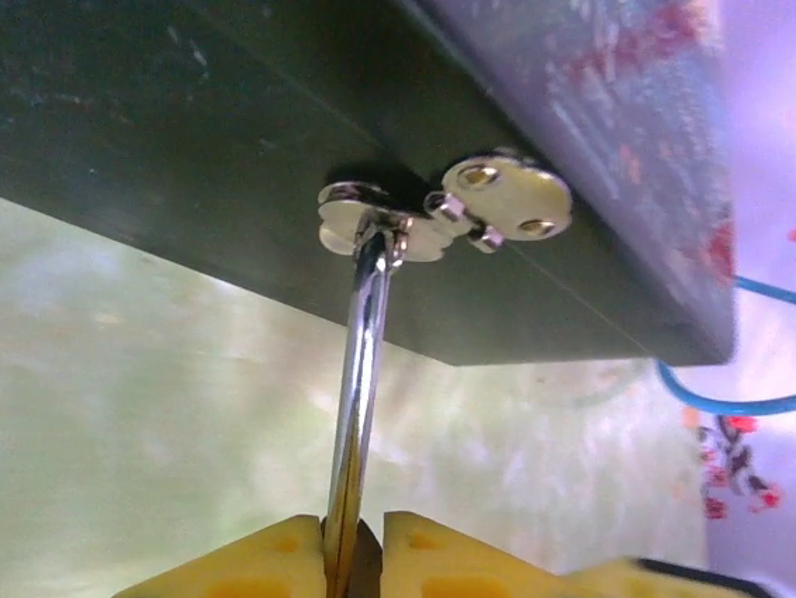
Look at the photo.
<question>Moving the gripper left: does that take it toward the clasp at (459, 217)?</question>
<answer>nope</answer>
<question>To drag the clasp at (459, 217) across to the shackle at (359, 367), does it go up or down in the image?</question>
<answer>down</answer>
